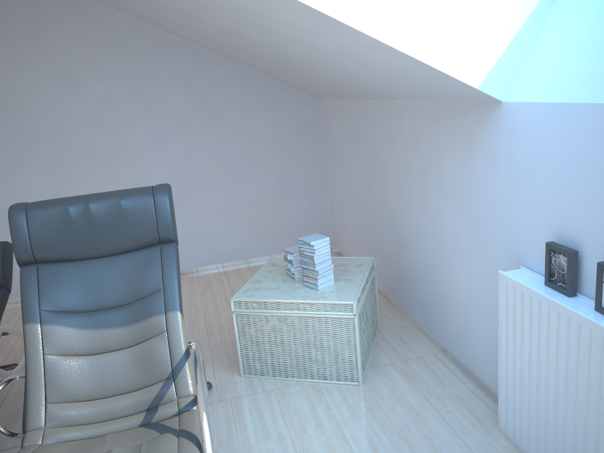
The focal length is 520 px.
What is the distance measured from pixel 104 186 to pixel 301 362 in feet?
8.87

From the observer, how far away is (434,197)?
3.02 metres

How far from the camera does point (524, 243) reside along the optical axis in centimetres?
227

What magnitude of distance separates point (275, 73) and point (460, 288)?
8.13 feet

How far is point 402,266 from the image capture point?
3649mm

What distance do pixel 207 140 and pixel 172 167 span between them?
41 centimetres

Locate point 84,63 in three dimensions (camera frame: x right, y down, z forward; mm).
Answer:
(-1841, -1377, 4431)

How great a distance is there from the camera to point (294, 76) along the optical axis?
4149mm

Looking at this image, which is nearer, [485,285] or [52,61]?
[485,285]

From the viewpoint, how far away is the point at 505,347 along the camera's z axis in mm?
2321

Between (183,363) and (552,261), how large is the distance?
5.21 ft

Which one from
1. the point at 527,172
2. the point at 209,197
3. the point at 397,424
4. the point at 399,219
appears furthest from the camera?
the point at 209,197

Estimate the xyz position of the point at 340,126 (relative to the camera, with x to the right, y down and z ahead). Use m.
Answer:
(0.33, -0.86, 4.51)

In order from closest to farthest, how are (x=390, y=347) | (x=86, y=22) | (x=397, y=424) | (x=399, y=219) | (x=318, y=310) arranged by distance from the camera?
(x=397, y=424)
(x=318, y=310)
(x=390, y=347)
(x=399, y=219)
(x=86, y=22)

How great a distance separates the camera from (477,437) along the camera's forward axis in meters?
2.43

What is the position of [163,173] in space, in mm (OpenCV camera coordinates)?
(-1269, -484, 4799)

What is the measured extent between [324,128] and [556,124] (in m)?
3.16

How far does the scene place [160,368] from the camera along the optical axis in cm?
229

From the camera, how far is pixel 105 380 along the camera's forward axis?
2.27m

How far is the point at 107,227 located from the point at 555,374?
2.03 meters

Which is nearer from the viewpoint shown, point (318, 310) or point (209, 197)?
point (318, 310)

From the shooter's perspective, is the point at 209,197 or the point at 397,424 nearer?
the point at 397,424

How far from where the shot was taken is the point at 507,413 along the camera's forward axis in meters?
2.38
